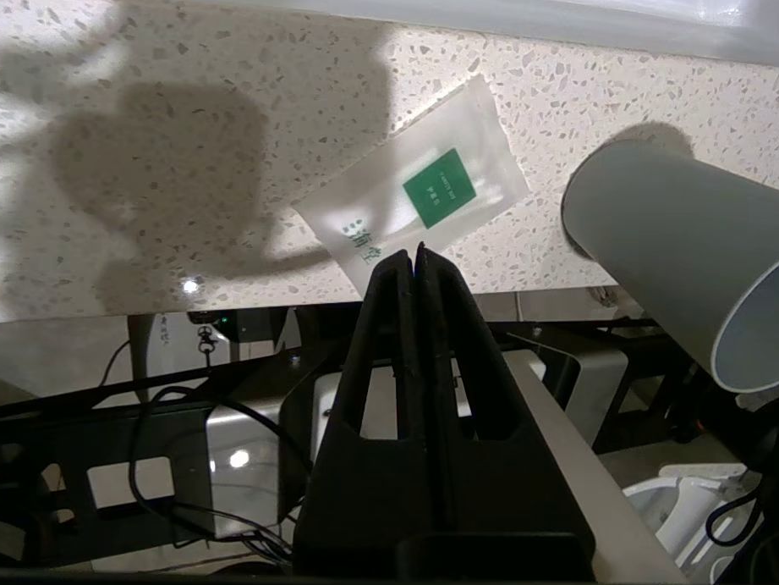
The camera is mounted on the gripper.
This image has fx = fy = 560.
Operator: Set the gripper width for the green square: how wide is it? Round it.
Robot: About 3 cm
